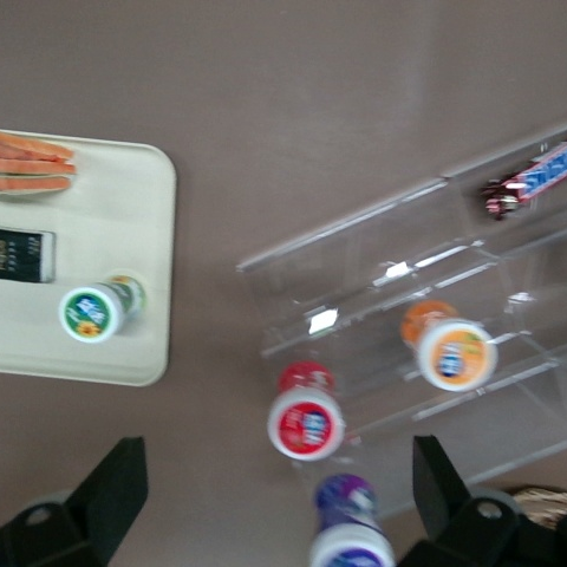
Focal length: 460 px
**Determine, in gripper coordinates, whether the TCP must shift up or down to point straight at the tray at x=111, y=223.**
up

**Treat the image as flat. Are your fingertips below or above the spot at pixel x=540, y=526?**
above

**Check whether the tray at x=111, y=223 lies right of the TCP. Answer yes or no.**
no

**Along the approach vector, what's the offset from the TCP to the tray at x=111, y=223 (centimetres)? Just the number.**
35.0

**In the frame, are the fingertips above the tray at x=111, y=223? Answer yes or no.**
no

